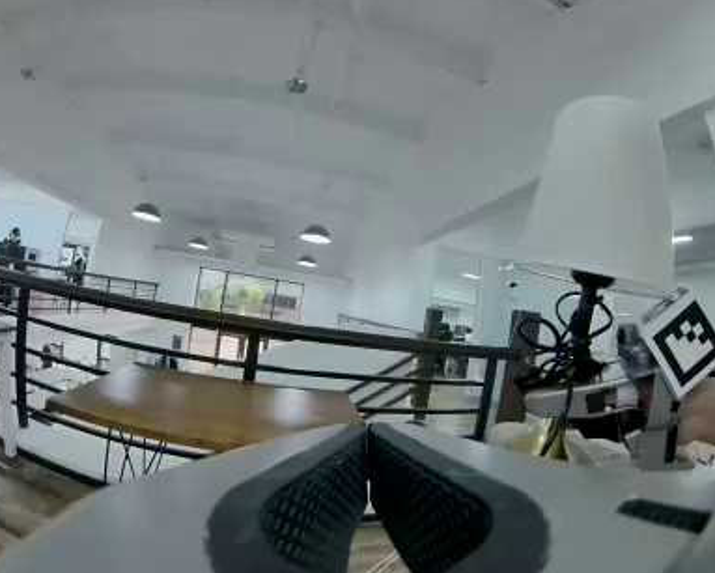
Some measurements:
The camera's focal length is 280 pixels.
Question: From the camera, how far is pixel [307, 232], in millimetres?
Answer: approx. 4513 millimetres

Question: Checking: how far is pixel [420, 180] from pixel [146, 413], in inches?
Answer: approx. 144.5 inches

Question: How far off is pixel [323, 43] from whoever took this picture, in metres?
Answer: approx. 2.247 metres

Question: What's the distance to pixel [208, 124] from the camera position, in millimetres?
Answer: approx. 3625 millimetres

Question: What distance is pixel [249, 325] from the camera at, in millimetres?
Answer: approx. 1259 millimetres

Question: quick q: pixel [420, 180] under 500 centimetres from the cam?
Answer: yes

